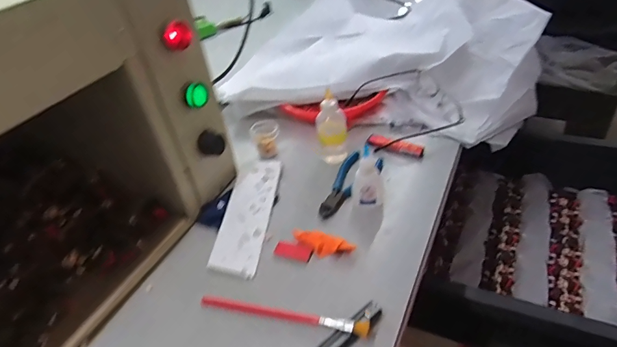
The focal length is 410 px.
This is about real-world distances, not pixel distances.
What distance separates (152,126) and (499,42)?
2.169 ft

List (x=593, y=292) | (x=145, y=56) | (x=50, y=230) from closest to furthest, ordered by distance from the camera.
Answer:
(x=145, y=56) → (x=50, y=230) → (x=593, y=292)

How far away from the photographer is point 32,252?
433mm

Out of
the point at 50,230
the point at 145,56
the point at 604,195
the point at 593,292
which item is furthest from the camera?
the point at 604,195

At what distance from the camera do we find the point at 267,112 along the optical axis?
2.183ft

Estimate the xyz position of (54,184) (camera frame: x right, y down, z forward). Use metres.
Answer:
(-0.317, 0.014, 0.511)

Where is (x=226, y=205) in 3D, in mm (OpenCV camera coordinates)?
(-103, 40, 517)

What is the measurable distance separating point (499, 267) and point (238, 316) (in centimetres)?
45.9

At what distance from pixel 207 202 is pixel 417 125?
0.323m

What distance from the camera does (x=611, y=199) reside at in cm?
76.0

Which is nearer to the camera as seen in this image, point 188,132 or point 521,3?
point 188,132

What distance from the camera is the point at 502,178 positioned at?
2.724 feet

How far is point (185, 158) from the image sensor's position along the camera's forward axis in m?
0.468

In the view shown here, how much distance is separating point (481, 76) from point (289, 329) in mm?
528

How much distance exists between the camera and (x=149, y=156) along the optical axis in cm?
44.3

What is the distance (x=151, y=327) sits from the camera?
0.391 metres

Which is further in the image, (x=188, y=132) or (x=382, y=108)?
(x=382, y=108)

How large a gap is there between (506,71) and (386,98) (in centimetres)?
19.7

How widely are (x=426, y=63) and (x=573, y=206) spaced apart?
1.240 ft

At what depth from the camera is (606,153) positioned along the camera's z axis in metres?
0.736

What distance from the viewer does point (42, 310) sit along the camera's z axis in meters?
0.392

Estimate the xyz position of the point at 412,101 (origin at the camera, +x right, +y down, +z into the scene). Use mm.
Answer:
(164, -114, 644)

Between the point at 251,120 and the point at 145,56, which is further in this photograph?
the point at 251,120
